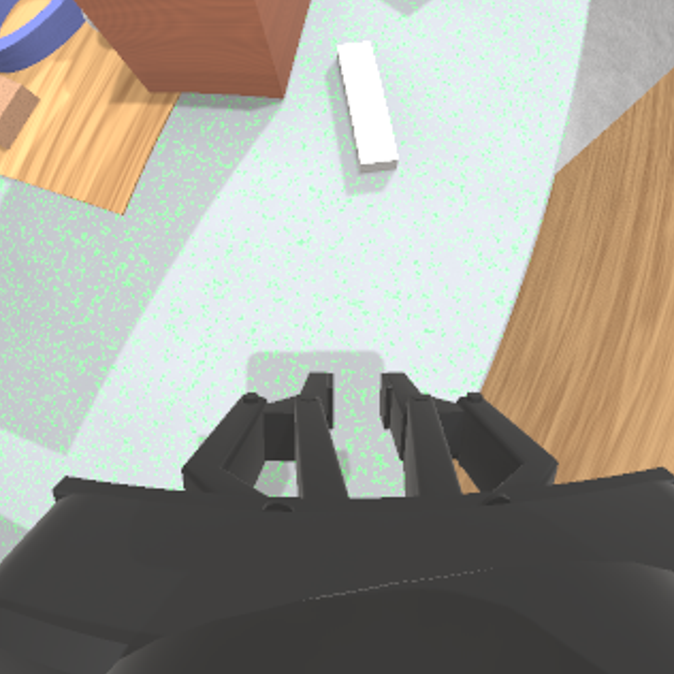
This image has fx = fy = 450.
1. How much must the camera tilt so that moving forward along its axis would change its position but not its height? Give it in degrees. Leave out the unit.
88
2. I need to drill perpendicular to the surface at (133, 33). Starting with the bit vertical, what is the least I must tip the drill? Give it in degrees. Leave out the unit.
90
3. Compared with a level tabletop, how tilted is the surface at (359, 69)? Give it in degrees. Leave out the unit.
0
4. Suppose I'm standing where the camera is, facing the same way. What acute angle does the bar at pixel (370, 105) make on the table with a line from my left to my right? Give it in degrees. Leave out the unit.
82
